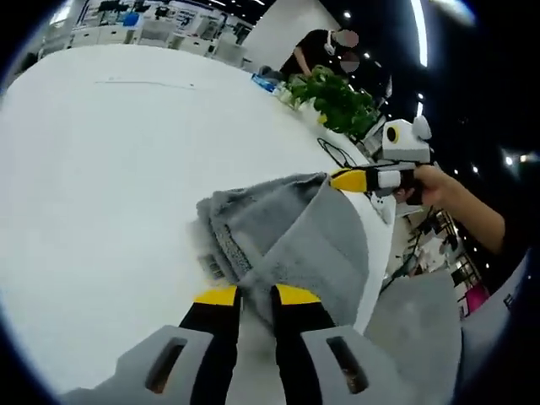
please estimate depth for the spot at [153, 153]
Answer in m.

~0.167 meters

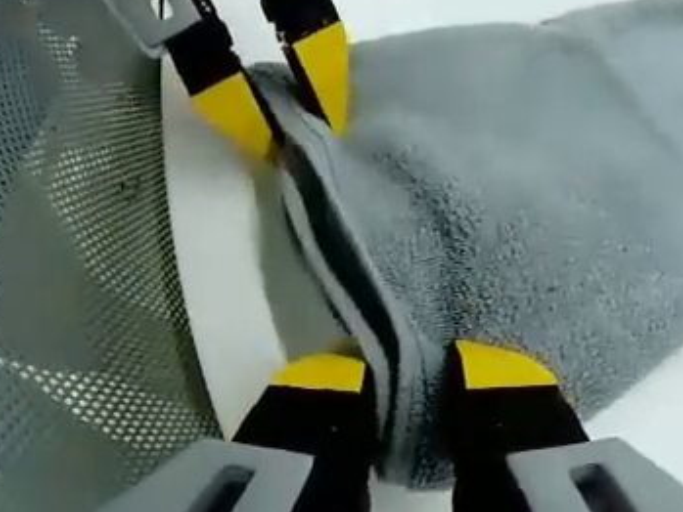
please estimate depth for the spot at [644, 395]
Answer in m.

~0.122 meters

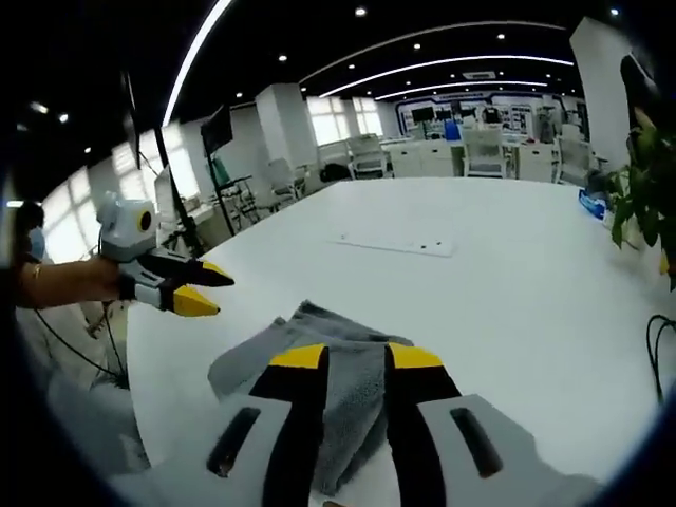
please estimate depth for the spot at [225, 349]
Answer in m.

~0.283 meters

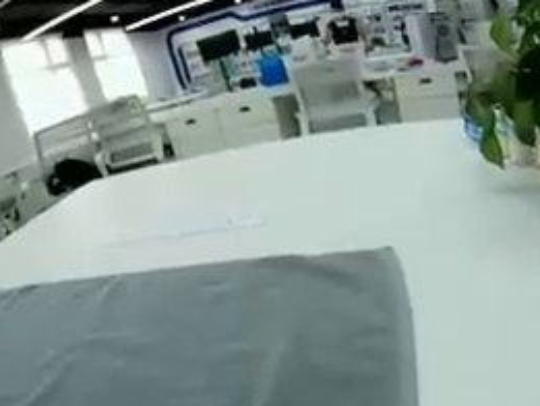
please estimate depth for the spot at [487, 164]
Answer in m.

~0.722 meters

